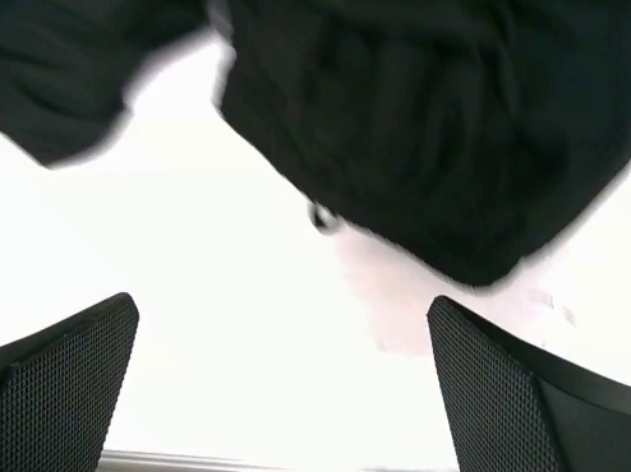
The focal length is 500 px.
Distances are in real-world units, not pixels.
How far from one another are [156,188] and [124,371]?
0.601 ft

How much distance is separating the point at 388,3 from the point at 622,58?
0.101 metres

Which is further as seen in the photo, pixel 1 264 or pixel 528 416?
pixel 1 264

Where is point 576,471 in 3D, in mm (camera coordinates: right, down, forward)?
(37, 34, 71)

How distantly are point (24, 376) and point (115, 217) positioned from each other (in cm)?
24.4

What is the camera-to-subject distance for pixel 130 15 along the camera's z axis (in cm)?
25.2

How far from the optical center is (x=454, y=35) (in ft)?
0.721

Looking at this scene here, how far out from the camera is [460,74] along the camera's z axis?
0.719ft

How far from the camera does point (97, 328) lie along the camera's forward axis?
121 mm

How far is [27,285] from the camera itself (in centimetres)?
34.8

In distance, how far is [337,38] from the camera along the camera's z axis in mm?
235

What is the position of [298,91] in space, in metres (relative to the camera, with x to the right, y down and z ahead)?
(-0.008, -0.069, 0.241)

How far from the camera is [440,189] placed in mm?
251

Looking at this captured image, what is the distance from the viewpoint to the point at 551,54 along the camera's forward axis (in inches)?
8.62

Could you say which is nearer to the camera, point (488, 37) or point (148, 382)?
point (488, 37)

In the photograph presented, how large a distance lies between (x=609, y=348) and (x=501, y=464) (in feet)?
0.821

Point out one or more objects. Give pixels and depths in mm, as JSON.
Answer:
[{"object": "trousers", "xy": [404, 103], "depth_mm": 229}]

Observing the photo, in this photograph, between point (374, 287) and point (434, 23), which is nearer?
point (434, 23)
